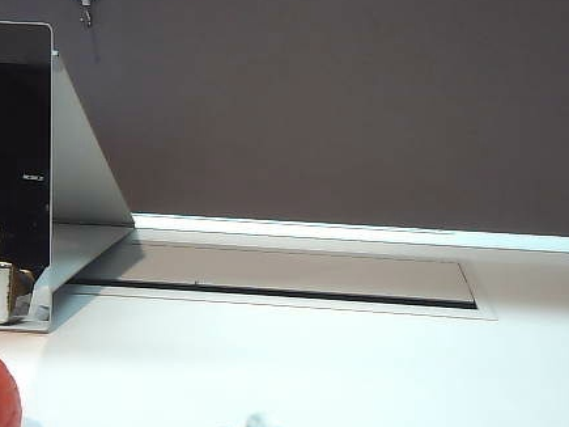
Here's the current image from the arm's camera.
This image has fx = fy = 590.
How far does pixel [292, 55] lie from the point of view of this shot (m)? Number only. 0.574
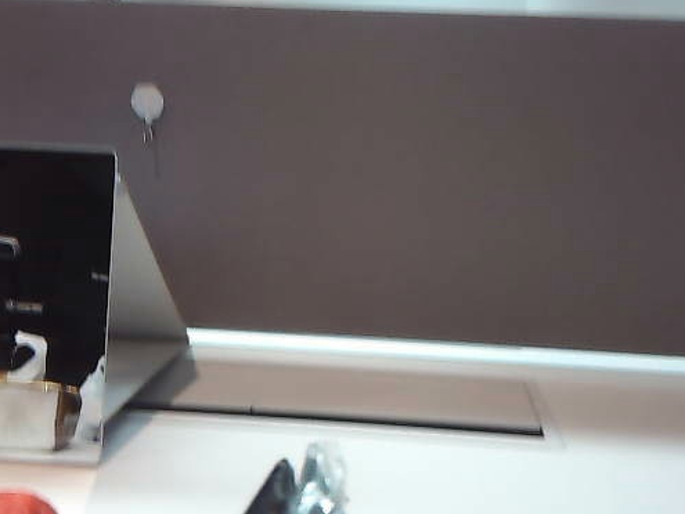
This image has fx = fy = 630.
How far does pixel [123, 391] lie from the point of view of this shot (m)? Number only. 0.537
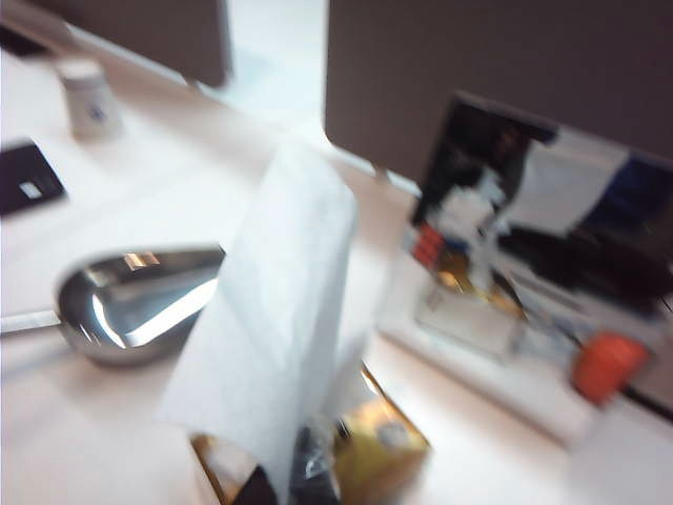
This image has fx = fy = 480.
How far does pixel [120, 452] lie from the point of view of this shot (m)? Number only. 0.360
